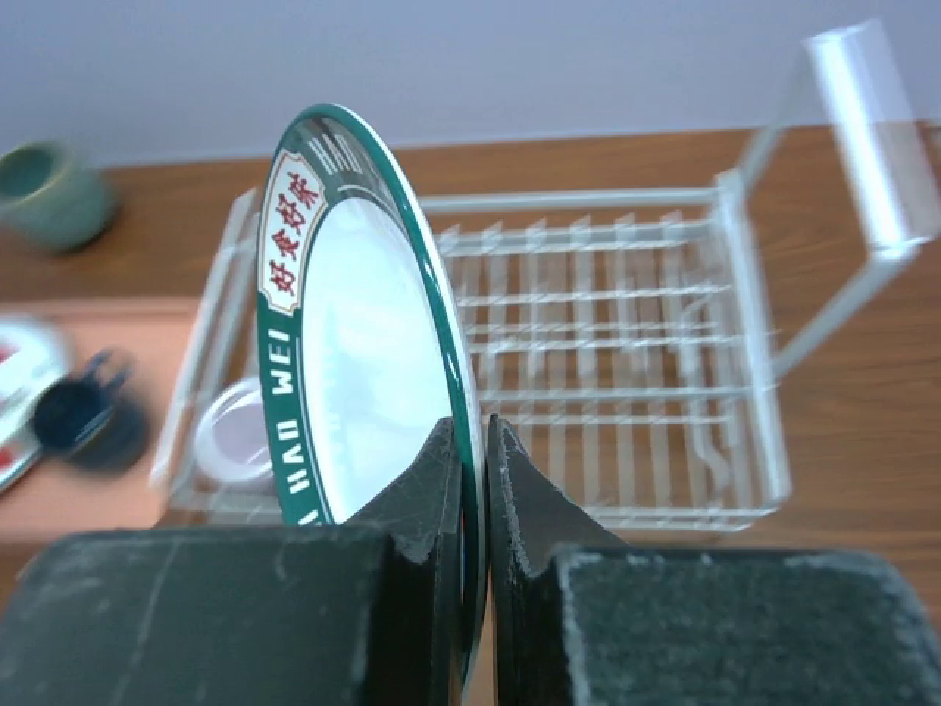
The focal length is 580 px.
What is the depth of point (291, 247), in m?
0.223
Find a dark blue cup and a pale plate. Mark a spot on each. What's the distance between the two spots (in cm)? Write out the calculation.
Dark blue cup: pixel (86, 422), depth ≈ 49.7 cm
Pale plate: pixel (363, 359), depth ≈ 20.9 cm
Offset in the image plane ≈ 30.7 cm
Depth offset = 49.7 - 20.9 = 28.8 cm
Straight-line distance = sqrt(offset in the image plane^2 + depth offset^2) = sqrt(30.7^2 + 28.8^2) = 42.1 cm
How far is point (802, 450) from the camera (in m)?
0.472
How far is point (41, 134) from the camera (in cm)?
69.4
